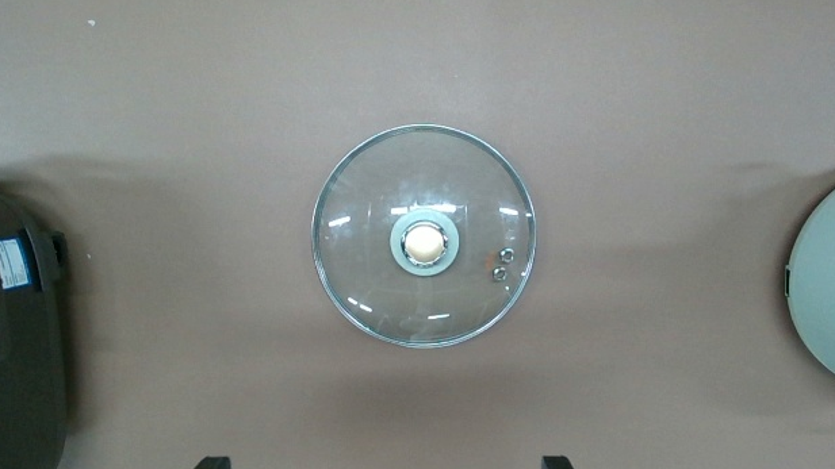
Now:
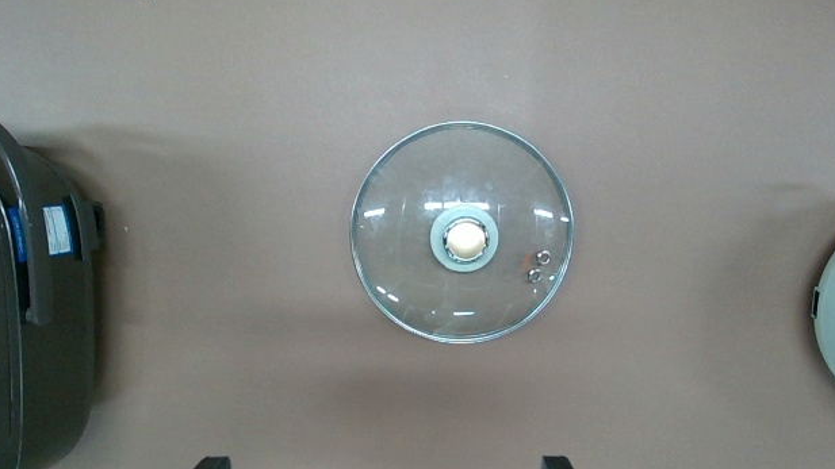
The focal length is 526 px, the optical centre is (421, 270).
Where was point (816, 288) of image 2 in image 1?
[787, 266]
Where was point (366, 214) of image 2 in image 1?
[329, 224]
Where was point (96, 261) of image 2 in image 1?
[61, 291]
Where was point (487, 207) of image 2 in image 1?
[446, 209]
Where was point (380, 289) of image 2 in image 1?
[351, 300]
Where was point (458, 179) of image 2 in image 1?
[414, 182]
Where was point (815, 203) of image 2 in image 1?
[779, 180]
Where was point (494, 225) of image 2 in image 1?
[453, 226]
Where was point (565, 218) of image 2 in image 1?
[527, 213]
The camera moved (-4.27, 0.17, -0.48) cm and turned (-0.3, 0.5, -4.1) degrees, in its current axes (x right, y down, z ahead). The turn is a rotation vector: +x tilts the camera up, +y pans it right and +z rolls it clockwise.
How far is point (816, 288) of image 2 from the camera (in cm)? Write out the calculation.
Same point in image 1: (787, 266)
Lens distortion: small
Without the rotation = (787, 266) rotated by (0.3, -0.5, 4.1) degrees = (780, 289)
Parallax in x = 780 − 816 = -36 px
Pixels from centre = 780 − 421 = 359 px
Depth = (focal length × move right − pixels from centre × move ahead) ÷ parallax = (526 × (-4.27) − 359 × (-0.48)) ÷ (-36) = (-2246.02 − (-172.32)) ÷ (-36) = -2073.7 ÷ (-36) = 57.6 cm
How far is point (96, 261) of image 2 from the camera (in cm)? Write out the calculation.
Same point in image 1: (61, 291)
Lens distortion: small
Without the rotation = (61, 291) rotated by (0.3, -0.5, 4.1) degrees = (54, 262)
Parallax in x = 54 − 96 = -42 px
Pixels from centre = 54 − 421 = -367 px
Depth = (focal length × move right − pixels from centre × move ahead) ÷ parallax = (526 × (-4.27) − (-367) × (-0.48)) ÷ (-42) = (-2246.02 − 176.16) ÷ (-42) = -2422.18 ÷ (-42) = 57.7 cm
